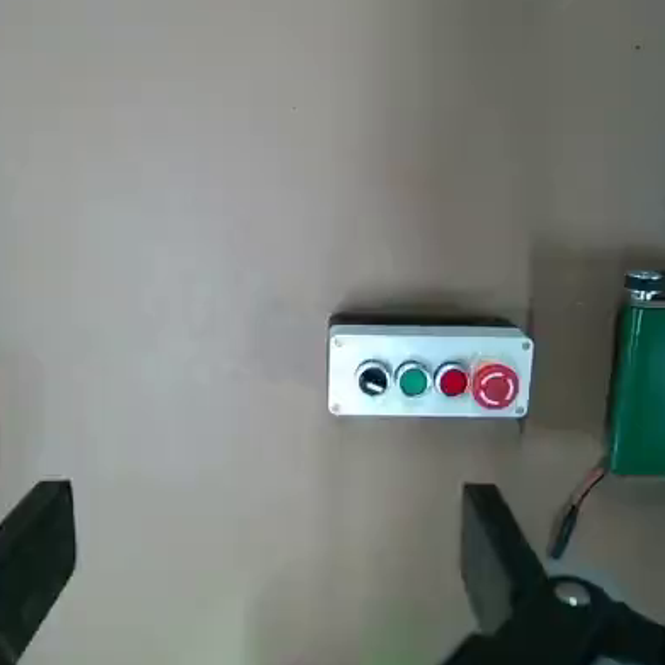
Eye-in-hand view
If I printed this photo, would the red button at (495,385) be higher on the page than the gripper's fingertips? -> Yes.
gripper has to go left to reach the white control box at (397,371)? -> No.
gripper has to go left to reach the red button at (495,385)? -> No.
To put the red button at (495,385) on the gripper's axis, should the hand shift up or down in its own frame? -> Down.
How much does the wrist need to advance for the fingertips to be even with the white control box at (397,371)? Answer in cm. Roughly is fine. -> 39 centimeters.
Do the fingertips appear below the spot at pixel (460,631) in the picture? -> No.
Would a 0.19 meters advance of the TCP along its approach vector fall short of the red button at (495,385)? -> Yes.
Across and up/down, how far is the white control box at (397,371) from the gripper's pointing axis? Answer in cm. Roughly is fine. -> 8 centimeters right / 8 centimeters down.
